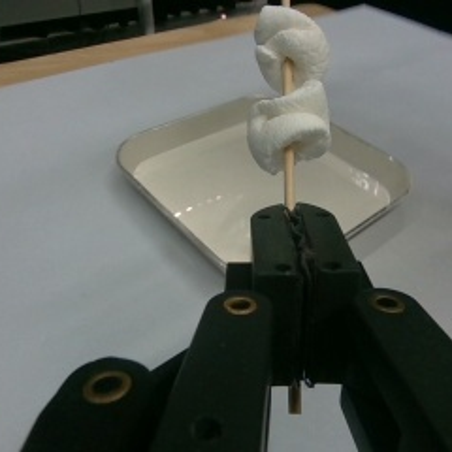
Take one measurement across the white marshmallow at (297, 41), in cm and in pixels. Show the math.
Actual span ≈ 2.8 cm
Edge pixels: (257, 55), (323, 33)
Span in pixels = √((323 - 257)² + (55 - 33)²) = 70 px
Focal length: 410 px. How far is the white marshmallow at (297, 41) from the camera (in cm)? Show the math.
Distance from the camera = focal length · actual span / span in pixels = 410 · 2.8 / 70 = 16.4 cm
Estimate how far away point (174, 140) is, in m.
0.294
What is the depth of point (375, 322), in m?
0.068
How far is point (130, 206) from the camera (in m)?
0.255
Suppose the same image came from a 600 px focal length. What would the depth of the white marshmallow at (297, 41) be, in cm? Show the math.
Distance from the camera = focal length · actual span / span in pixels = 600 · 2.8 / 70 = 24.0 cm
